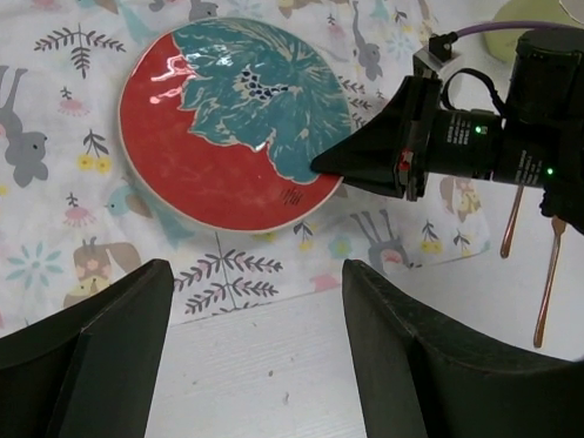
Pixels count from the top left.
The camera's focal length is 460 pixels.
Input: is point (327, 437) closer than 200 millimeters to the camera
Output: No
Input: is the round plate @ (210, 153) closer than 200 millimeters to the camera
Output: No
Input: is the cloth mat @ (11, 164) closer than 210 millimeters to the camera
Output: No
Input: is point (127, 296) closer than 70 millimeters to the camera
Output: No
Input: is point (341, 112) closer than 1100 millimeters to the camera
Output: Yes
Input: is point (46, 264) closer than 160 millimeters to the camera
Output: No
